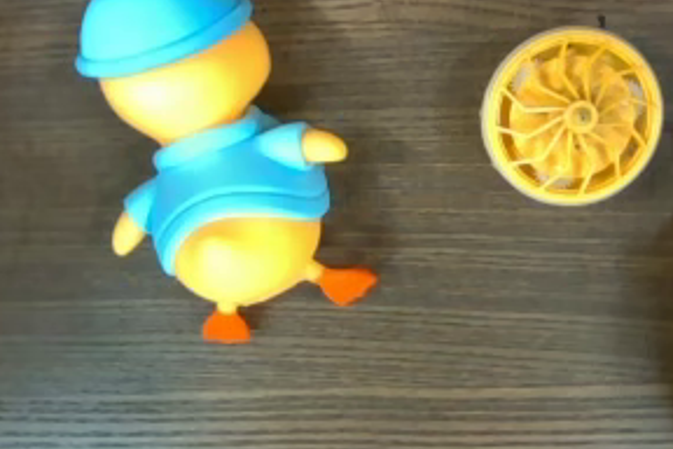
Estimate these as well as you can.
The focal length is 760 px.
A cursor meant for the yellow disc was placed on the yellow toy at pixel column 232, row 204 by mistake. Which direction, as seen in this photo, corrects it: left or right? right
Should I advise someone starting from the yellow disc to search to the right in the image for the yellow toy? no
If y counts upward from the bottom of the image, does max(y of the yellow toy, y of the yellow disc) equal the y of the yellow toy? no
